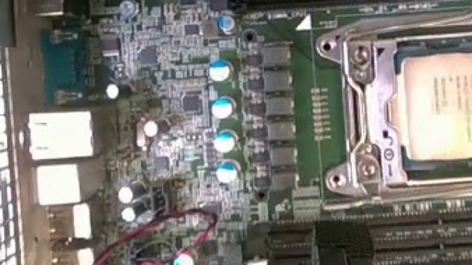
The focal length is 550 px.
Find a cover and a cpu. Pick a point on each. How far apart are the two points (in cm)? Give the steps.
Cover: pixel (358, 101), depth: about 22.4 cm
Cpu: pixel (450, 101), depth: about 21.9 cm
Difference across the image: about 3.6 cm
Depth difference = 22.4 - 21.9 = 0.5 cm
Straight-line distance = sqrt(difference across the image^2 + depth difference^2) = sqrt(3.6^2 + 0.5^2) = 3.6 cm
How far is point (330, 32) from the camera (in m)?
0.226
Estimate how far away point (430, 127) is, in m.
0.220
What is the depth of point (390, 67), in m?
0.221
